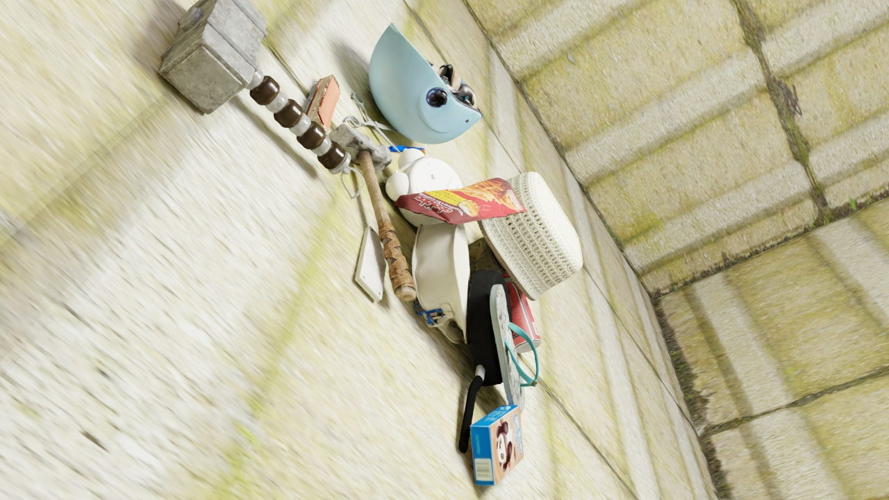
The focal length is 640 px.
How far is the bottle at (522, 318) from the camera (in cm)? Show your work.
Edge pixels: (507, 274), (520, 353)
Actual span ≈ 17.0 cm
Span in pixels = √((520 - 507)² + (353 - 274)²) = 80 px
Distance = focal length · actual span / span in pixels = 640 · 17.0 / 80 = 136.0 cm
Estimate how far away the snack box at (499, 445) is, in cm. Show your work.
Edge pixels: (493, 410), (498, 482)
Actual span ≈ 11.2 cm
Span in pixels = √((498 - 493)² + (482 - 410)²) = 72 px
Distance = focal length · actual span / span in pixels = 640 · 11.2 / 72 = 99.6 cm
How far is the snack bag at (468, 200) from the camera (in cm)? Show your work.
Edge pixels: (397, 206), (510, 185)
Actual span ≈ 19.7 cm
Span in pixels = √((510 - 397)² + (206 - 185)²) = 115 px
Distance = focal length · actual span / span in pixels = 640 · 19.7 / 115 = 109.6 cm
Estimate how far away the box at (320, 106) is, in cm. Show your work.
Edge pixels: (331, 74), (318, 123)
Actual span ≈ 8.2 cm
Span in pixels = √((331 - 318)² + (123 - 74)²) = 51 px
Distance = focal length · actual span / span in pixels = 640 · 8.2 / 51 = 102.9 cm
